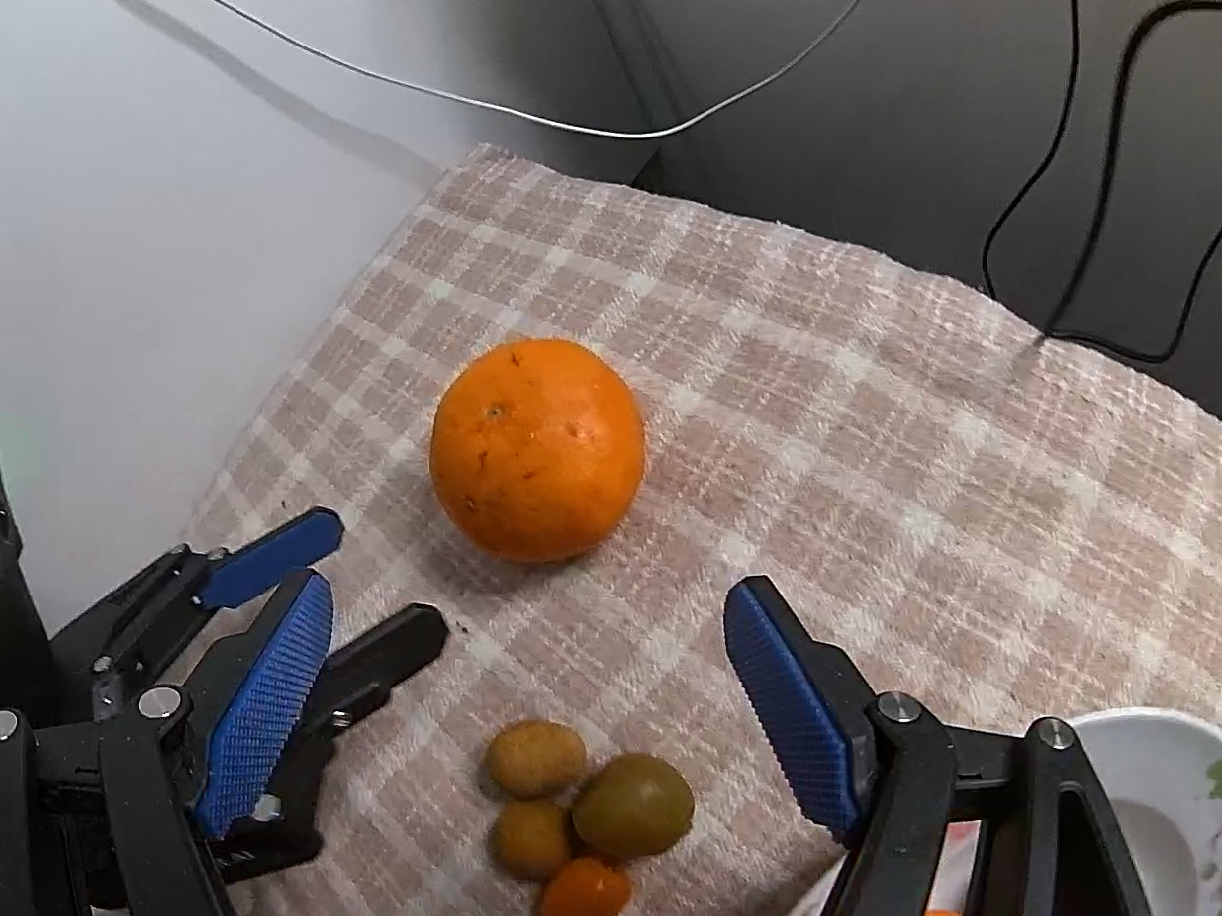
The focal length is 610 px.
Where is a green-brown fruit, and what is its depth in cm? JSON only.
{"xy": [637, 806], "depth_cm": 13.8}
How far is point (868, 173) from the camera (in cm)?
32.0
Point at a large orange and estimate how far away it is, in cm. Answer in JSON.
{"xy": [538, 440], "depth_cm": 17.5}
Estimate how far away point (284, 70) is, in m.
0.26
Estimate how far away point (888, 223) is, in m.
0.34
